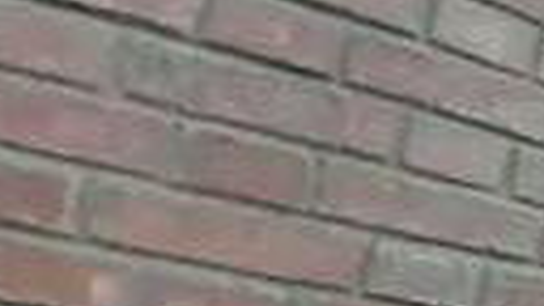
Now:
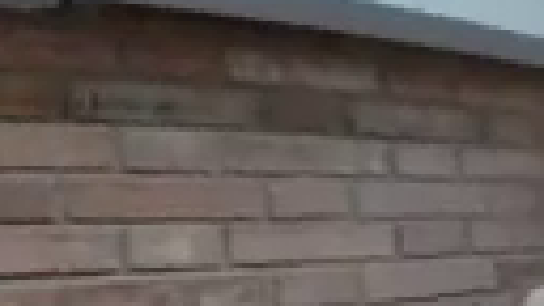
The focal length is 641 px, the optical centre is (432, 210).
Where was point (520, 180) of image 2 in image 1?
out of view
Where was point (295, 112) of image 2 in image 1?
out of view
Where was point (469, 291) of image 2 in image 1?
out of view
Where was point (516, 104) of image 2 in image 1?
out of view
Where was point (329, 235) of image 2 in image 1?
out of view
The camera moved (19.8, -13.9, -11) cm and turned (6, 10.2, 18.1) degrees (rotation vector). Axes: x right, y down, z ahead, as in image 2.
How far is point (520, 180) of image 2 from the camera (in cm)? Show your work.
Match in image 1: out of view, so can't triangulate
Depth by eye: about 103.9 cm
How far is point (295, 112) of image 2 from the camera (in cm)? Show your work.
Match in image 1: out of view, so can't triangulate
Depth by eye: about 83.4 cm
